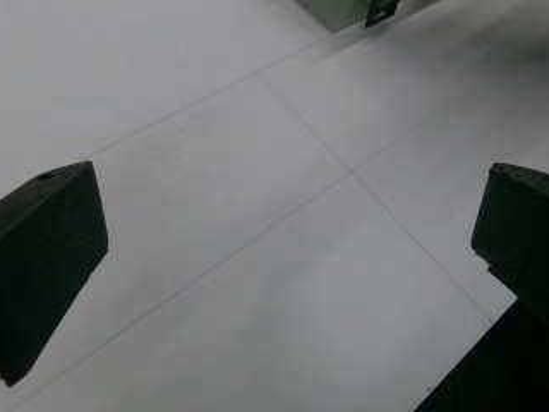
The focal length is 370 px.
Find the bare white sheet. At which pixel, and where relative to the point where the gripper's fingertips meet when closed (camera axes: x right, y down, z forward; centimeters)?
[244,213], offset (-1.8, 0.9, 9.2)

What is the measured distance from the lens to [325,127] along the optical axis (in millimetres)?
231

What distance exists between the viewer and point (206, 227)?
0.19 meters

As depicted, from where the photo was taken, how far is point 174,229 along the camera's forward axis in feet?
0.62

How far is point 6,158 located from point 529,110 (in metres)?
0.33

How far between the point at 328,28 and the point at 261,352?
0.729 ft

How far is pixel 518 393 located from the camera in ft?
0.57

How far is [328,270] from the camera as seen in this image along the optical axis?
191mm

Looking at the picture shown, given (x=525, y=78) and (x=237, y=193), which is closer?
(x=237, y=193)

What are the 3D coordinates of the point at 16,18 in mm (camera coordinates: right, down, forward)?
(-172, -125, 241)

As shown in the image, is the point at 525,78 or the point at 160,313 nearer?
the point at 160,313

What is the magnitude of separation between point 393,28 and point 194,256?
22.4cm

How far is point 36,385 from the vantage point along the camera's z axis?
153 mm

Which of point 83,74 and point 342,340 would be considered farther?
point 83,74

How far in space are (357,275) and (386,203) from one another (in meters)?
0.05

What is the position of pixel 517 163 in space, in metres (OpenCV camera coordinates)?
(0.153, -0.026, 0.237)

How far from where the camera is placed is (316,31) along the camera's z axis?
0.27 meters

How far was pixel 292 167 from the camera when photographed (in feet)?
0.71
